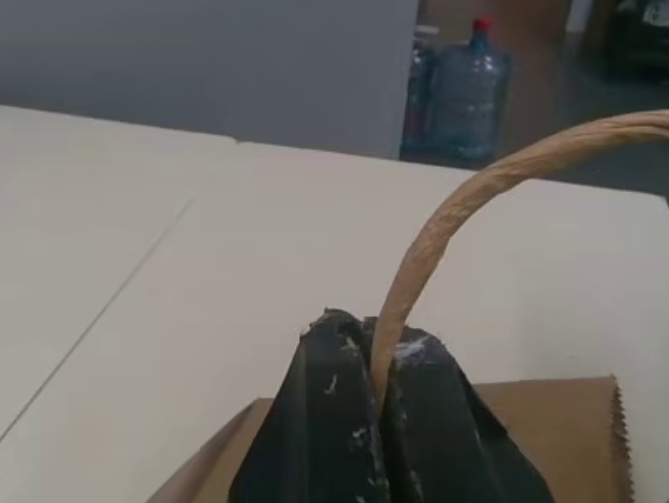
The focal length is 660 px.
pixel (85,298) depth beyond pixel (57,452): 10.7 cm
depth to pixel (67,438): 33.0 cm
extra depth of pixel (122,255) over pixel (152,415): 12.8 cm
pixel (533,377) distance from viewpoint: 38.0 cm
pixel (440,380) depth (from camera): 7.4 cm
Euclidean distance pixel (533,377) to pixel (122,255): 29.2 cm
